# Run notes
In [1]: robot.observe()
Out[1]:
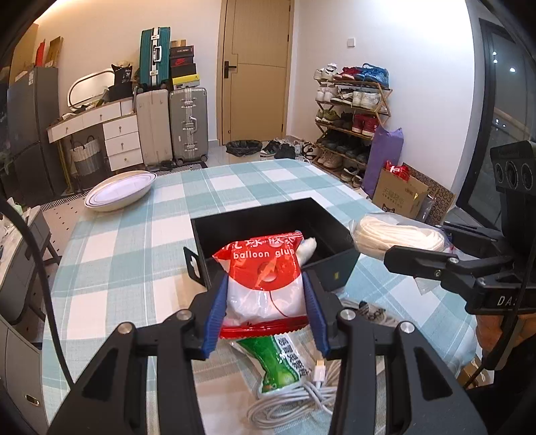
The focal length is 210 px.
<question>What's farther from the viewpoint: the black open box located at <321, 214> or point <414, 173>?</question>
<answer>point <414, 173></answer>
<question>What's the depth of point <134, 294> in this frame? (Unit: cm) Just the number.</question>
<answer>22.2</answer>
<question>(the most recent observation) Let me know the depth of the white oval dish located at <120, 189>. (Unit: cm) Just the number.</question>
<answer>43.6</answer>
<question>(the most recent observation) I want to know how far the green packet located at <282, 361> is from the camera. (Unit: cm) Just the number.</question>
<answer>16.8</answer>
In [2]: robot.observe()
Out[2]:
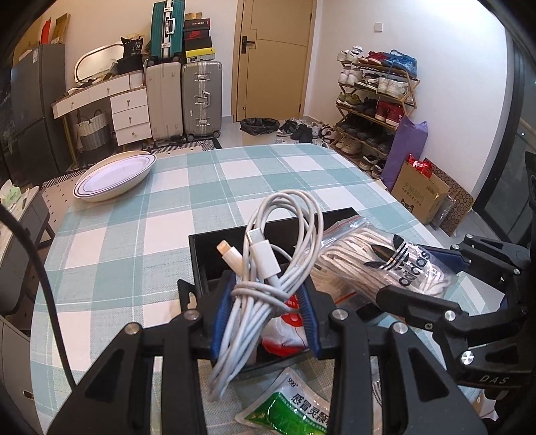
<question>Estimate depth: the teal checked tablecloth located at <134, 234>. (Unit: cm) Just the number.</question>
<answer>25.8</answer>
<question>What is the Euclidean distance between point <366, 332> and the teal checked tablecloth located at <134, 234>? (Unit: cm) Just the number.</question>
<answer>30.5</answer>
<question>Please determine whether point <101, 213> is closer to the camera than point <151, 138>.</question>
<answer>yes</answer>
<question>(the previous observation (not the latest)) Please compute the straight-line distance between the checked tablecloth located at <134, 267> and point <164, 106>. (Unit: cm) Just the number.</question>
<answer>174.2</answer>
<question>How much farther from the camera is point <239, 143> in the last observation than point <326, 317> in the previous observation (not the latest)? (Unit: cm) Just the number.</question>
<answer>159.8</answer>
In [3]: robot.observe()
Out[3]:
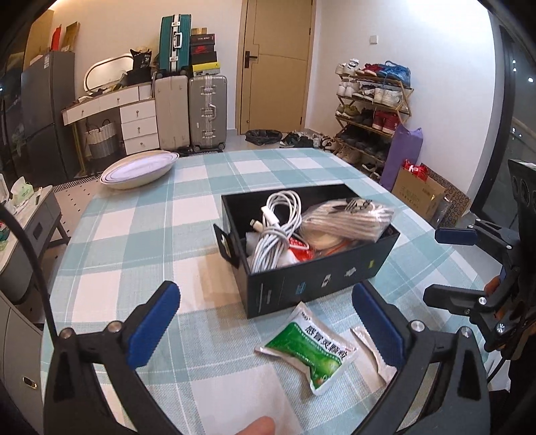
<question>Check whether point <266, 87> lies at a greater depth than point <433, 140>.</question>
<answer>yes</answer>
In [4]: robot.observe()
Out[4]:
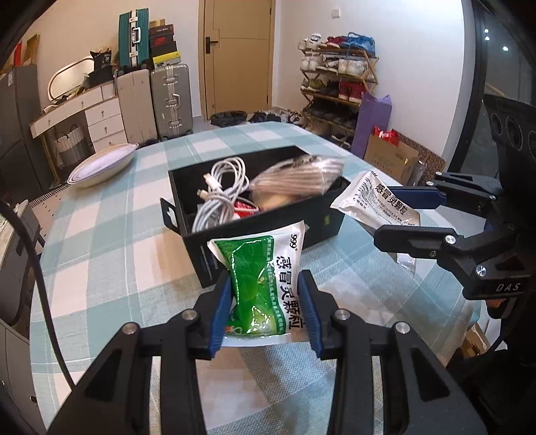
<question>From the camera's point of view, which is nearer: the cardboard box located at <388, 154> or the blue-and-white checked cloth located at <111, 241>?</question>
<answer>blue-and-white checked cloth</answer>
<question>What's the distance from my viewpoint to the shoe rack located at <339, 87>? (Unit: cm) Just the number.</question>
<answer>133.5</answer>
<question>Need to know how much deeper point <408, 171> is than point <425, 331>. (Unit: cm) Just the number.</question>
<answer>92.1</answer>
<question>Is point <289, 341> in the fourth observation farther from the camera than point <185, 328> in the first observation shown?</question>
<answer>yes</answer>
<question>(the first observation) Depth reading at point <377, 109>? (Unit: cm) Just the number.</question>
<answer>116.6</answer>
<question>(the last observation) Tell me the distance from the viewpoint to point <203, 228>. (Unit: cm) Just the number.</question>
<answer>17.3</answer>
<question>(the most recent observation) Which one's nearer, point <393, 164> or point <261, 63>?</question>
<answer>point <393, 164></answer>
